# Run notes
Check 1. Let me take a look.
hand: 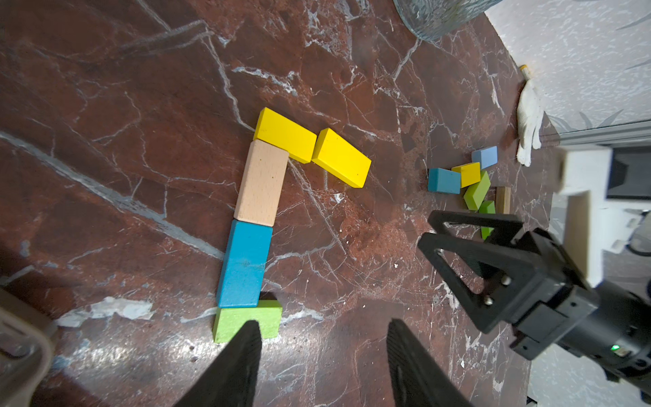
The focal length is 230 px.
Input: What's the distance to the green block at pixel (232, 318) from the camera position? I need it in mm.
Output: 172 mm
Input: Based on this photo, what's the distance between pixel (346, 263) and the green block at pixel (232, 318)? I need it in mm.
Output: 121 mm
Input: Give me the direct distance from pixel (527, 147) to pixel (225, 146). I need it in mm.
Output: 617 mm
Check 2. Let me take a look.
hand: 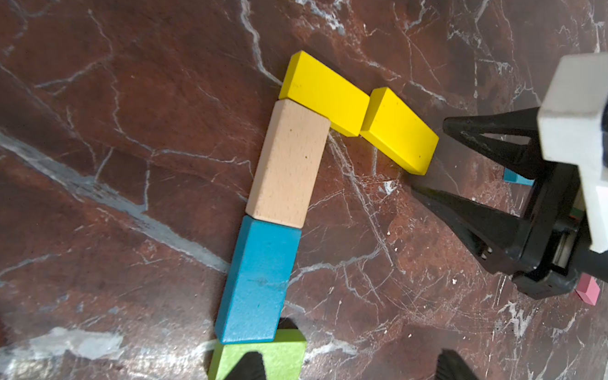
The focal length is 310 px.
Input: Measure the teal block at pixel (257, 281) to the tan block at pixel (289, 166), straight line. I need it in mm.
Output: 58 mm
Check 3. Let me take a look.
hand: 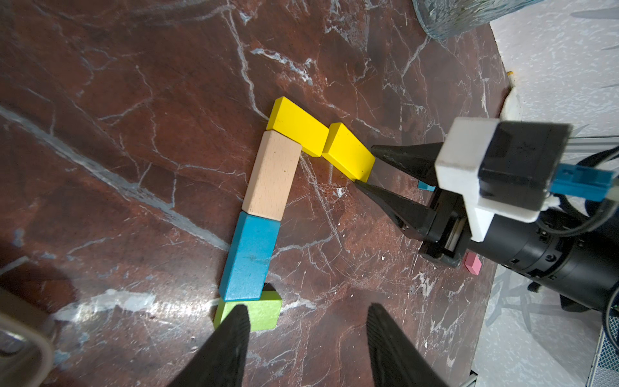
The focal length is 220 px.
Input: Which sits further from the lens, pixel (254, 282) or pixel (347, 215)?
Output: Pixel (347, 215)
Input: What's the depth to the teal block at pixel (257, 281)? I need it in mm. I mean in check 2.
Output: 165 mm
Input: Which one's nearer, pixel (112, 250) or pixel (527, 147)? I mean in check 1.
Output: Pixel (112, 250)
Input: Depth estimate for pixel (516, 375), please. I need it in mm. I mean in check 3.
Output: 646 mm
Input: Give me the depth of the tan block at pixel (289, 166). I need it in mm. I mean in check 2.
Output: 165 mm
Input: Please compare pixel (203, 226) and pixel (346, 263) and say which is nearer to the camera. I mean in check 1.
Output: Pixel (203, 226)
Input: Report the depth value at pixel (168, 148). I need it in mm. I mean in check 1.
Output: 157 mm
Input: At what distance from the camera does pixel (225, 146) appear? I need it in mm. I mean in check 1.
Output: 176 mm
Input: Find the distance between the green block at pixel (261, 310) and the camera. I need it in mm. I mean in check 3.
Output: 174 mm
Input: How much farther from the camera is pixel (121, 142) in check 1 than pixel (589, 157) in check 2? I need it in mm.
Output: 41 mm
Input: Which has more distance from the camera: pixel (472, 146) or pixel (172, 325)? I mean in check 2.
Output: Pixel (472, 146)
